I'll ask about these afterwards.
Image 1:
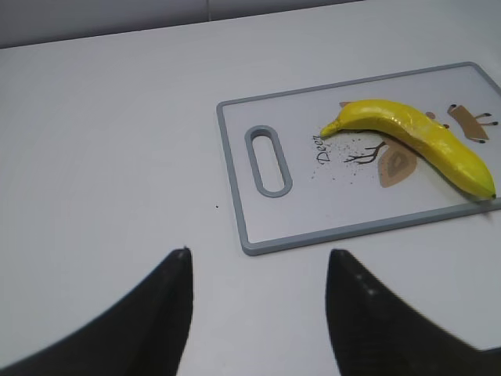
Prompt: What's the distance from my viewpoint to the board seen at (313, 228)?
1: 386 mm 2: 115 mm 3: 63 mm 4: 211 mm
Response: 1: 386 mm

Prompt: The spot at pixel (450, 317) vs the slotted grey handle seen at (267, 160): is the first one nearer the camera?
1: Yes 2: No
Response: 1: Yes

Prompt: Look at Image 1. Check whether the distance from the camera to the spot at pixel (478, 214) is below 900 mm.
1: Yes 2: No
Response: 1: Yes

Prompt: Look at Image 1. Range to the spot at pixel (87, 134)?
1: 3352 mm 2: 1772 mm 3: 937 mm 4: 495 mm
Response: 4: 495 mm

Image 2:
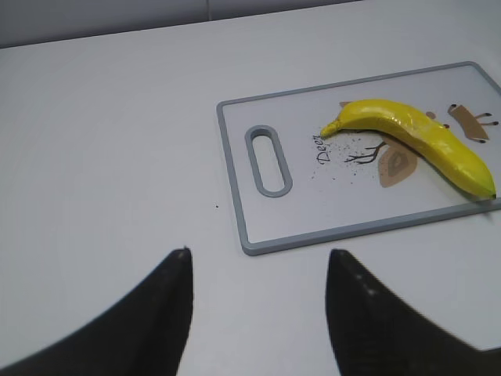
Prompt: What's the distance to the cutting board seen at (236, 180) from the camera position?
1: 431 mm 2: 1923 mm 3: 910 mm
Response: 1: 431 mm

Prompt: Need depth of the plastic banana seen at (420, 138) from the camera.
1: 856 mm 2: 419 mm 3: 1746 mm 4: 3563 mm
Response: 2: 419 mm

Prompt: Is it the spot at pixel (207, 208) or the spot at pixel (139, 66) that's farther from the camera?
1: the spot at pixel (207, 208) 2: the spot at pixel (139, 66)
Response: 2: the spot at pixel (139, 66)

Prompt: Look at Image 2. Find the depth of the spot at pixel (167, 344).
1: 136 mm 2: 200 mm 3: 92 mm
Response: 3: 92 mm

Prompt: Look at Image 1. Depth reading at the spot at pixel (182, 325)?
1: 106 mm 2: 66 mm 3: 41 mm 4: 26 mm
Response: 1: 106 mm

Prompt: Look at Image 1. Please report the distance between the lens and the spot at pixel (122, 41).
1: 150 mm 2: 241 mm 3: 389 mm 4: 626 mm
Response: 4: 626 mm

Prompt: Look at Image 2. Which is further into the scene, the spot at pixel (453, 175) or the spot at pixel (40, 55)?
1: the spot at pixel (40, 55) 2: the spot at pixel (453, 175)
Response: 1: the spot at pixel (40, 55)

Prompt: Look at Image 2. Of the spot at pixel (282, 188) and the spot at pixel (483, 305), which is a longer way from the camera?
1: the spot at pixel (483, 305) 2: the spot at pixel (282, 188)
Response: 2: the spot at pixel (282, 188)

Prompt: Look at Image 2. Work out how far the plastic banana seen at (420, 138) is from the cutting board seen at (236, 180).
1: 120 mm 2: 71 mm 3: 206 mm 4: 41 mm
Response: 3: 206 mm

